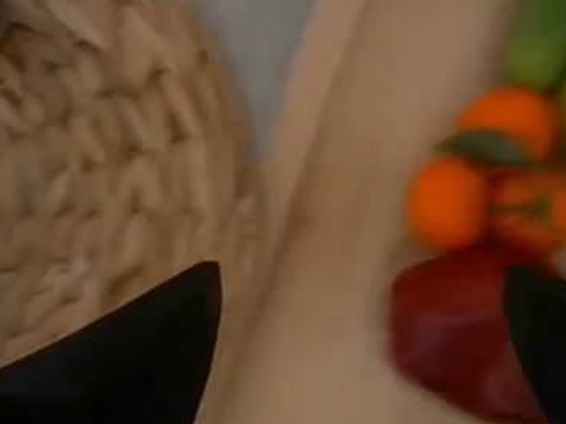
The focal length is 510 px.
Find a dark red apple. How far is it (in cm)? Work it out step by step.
Position in the image: (462, 339)
Edges: (460, 250), (468, 411)
Span in pixels = √((468 - 460)² + (411 - 250)²) = 161 px
Physical span ≈ 6.6 cm
Distance = focal length · physical span / span in pixels = 510 · 6.6 / 161 = 20.9 cm
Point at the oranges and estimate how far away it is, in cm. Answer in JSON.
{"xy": [497, 187], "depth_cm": 23.3}
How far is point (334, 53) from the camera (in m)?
0.258
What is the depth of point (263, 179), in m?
0.263
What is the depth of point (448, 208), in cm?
22.7
